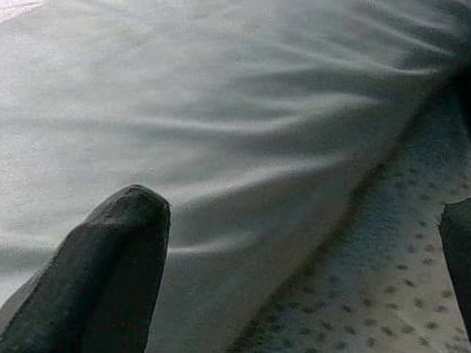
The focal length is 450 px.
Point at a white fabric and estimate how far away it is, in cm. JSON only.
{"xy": [241, 80], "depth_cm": 26.4}
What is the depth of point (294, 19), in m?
0.306
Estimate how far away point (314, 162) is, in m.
0.270
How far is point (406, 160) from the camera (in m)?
0.416
